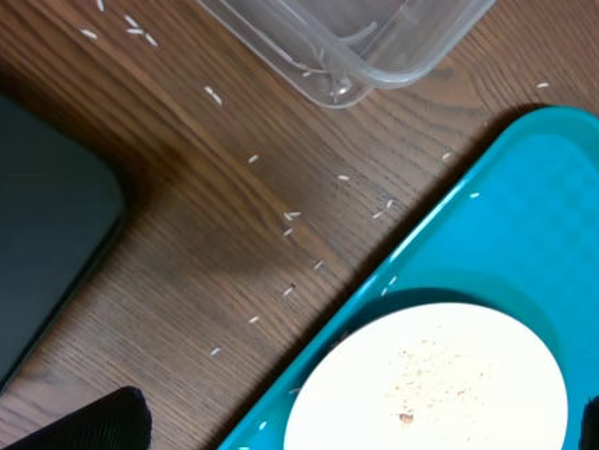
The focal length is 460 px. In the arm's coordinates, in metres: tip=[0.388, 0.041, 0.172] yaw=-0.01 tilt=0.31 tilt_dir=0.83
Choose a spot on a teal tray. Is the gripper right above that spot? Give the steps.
Teal tray: at (553, 239)
Spot straight below the gripper: (301, 243)
Offset right in the image ≈ 0.161 m
Offset up in the image ≈ -0.001 m
Image right, in the arm's axes = (cos(yaw), sin(yaw)) = (cos(-0.01), sin(-0.01)) = (1.000, -0.010)
Image up, in the arm's axes = (-sin(yaw), cos(yaw)) = (0.010, 1.000)
Move = offset right * image right + offset up * image up = 0.161 * (1.000, -0.010) + (-0.001) * (0.010, 1.000) = (0.161, -0.003) m
Target = tip + move = (0.388, 0.041) + (0.161, -0.003) = (0.549, 0.038) m
Distance to move = sqrt(0.161^2 + (-0.003)^2) = 0.161 m
Lined up (within 0.02 m)? 0.161 >= 0.02, so no
